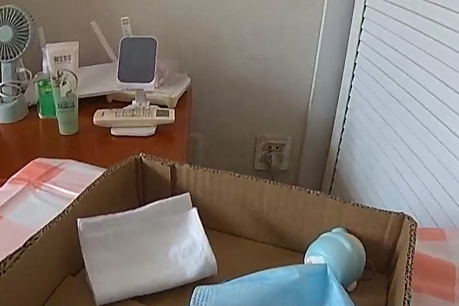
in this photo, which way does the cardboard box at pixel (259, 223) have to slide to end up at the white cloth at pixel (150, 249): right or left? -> left
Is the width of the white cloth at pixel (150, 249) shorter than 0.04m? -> no
